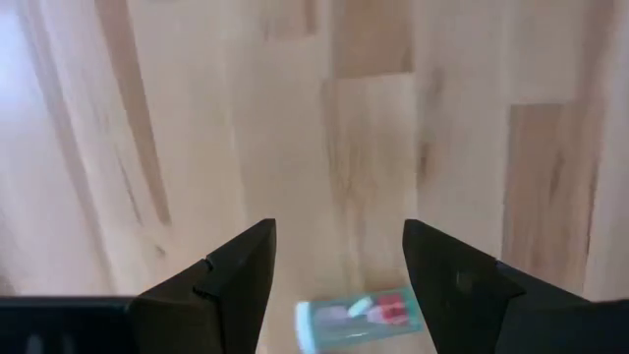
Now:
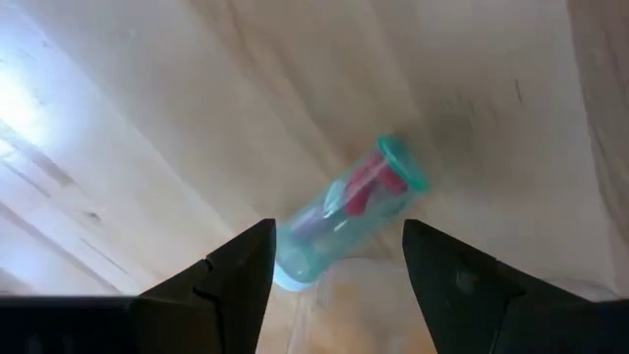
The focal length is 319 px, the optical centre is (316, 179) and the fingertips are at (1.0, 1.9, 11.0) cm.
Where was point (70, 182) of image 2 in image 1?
[168, 223]
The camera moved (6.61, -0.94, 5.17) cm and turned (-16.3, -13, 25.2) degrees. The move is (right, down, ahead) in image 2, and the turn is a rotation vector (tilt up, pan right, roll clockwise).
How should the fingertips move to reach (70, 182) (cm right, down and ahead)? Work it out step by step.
Same point in image 1: (168, 223)
Lens distortion: small
Corrected for the turn = (168, 223) rotated by (16.3, 13, -25.2) degrees = (260, 173)
Parallax in x = 260 − 70 = 190 px
Pixels from centre = 260 − 316 = -56 px
Depth = (focal length × move right − pixels from centre × move ahead) ÷ parallax = (319 × 6.61 − (-56) × 5.17) ÷ 190 = (2108.59 − (-289.52)) ÷ 190 = 2398.11 ÷ 190 = 12.6 cm
Right of the camera ≈ -9.9 cm
Down from the camera ≈ 0.1 cm
Offset = (right, down, depth) − fingertips = (-9.9, 0.1, 12.6) − (1.0, 1.9, 11.0) = (-10.9, -1.8, 1.6) cm
Between the fingers? no
